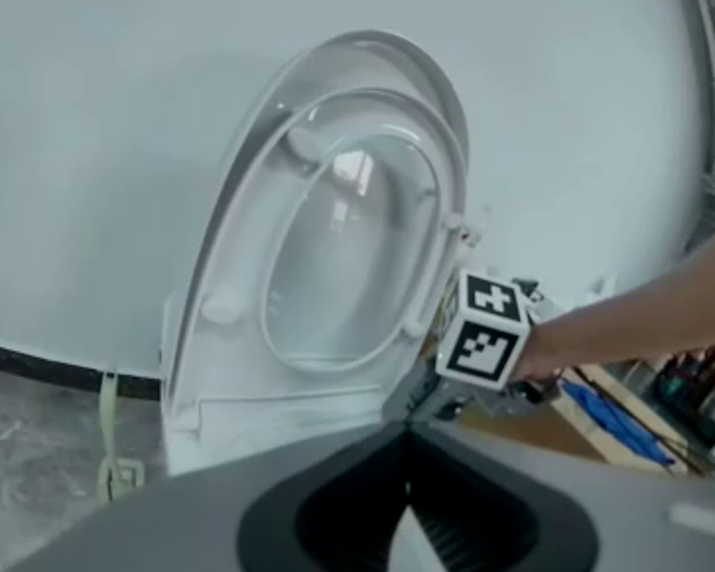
Q: Say the depth of the spot at pixel (392, 225).
Options: 18 in | 27 in
A: 18 in
Q: At what distance from the camera does the raised seat at (357, 219) appear?
Options: 6 in | 17 in | 3 in | 10 in
A: 17 in
Q: What is the true 3D distance from the spot at pixel (410, 235) to the raised seat at (357, 219)?
Options: 12 in | 2 in | 7 in | 4 in
A: 4 in
Q: Seen from the camera, which is farther off, the spot at pixel (310, 245) or the spot at pixel (164, 125)?
Options: the spot at pixel (310, 245) | the spot at pixel (164, 125)
A: the spot at pixel (164, 125)
Q: how far away is the spot at pixel (387, 288) from the camera in this shot
Options: 12 in | 19 in | 8 in | 29 in
A: 19 in
Q: Relative to the camera, is the spot at pixel (410, 235) nearer than the spot at pixel (520, 357)?
Options: No | Yes
A: No
Q: Report the point-to-point distance between the spot at pixel (164, 125) and the spot at pixel (385, 206).
Options: 32 in | 17 in | 5 in | 9 in
A: 17 in
